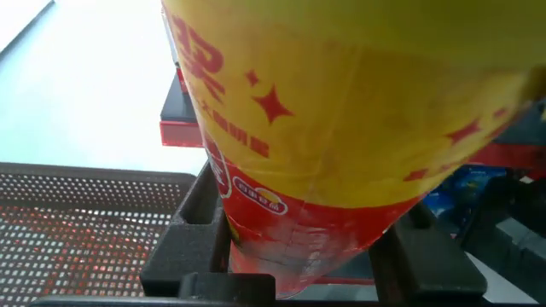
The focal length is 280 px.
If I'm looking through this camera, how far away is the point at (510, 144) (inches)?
16.9 inches

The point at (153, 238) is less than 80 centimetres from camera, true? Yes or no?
yes

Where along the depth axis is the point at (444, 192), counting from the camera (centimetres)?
70.8 centimetres

